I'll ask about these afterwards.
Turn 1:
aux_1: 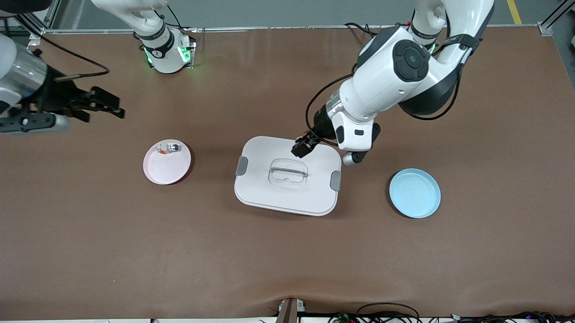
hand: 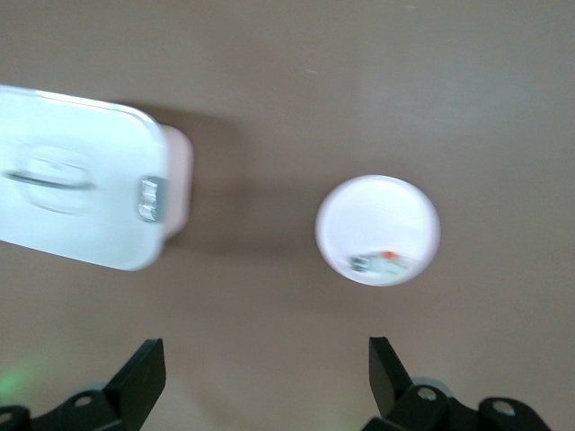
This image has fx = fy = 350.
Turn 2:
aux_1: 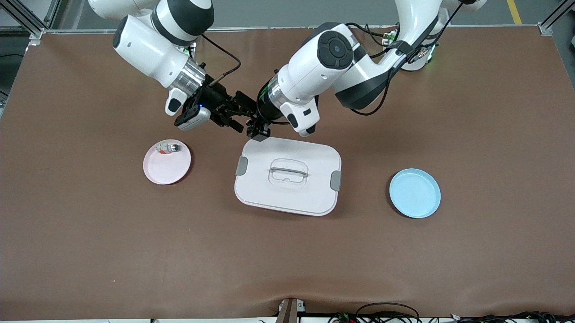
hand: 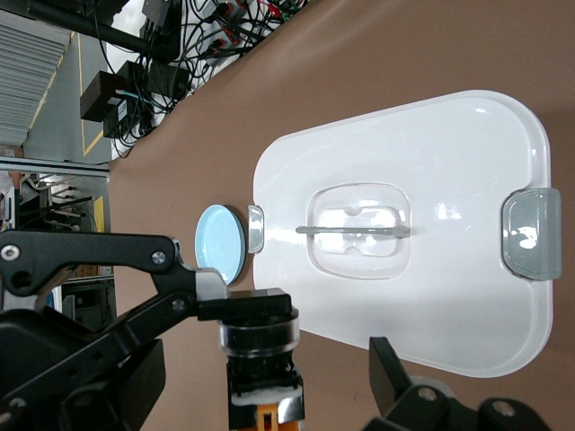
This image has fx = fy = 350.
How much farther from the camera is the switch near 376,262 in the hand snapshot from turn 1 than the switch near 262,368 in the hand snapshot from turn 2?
40.7 centimeters

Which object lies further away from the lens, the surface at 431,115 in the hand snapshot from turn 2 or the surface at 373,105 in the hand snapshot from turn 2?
the surface at 373,105 in the hand snapshot from turn 2

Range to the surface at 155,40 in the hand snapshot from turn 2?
~95.7 centimeters

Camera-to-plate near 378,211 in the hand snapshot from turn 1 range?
~56.9 centimeters

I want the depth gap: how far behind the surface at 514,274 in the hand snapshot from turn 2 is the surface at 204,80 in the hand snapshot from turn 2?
~59.2 centimeters

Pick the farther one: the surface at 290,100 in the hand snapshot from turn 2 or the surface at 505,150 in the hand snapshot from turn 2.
the surface at 290,100 in the hand snapshot from turn 2

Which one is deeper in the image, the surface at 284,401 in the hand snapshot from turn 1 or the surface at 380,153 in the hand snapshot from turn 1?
the surface at 284,401 in the hand snapshot from turn 1

